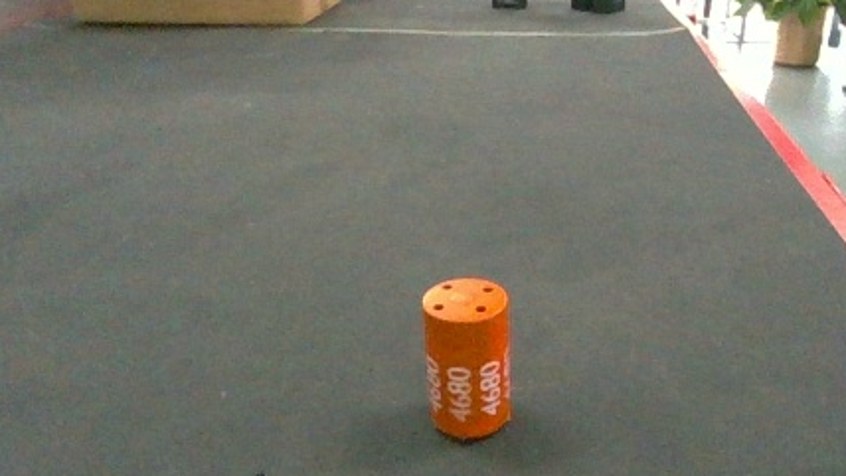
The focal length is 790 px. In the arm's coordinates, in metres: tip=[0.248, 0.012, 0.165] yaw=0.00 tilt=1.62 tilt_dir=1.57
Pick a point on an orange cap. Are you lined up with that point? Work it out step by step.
Orange cap: pixel (467, 358)
Going straight down, the gripper lands: below the picture
Gap right in the picture ≈ -0.038 m
Gap up in the picture ≈ 0.263 m
Picture right, in the arm's axes = (cos(yaw), sin(yaw)) = (cos(0.00), sin(0.00)) = (1.000, 0.000)
Picture up, in the arm's axes = (-sin(yaw), cos(yaw)) = (0.000, 1.000)
Move = gap right × picture right + gap up × picture up = -0.038 × (1.000, 0.000) + 0.263 × (0.000, 1.000) = (-0.038, 0.263) m
Goal = tip + move = (0.248, 0.012) + (-0.038, 0.263) = (0.210, 0.275) m
Distance to move = √((-0.038)² + 0.263²) = 0.266 m
Lined up (within 0.02 m)? 0.266 ≥ 0.02, so no
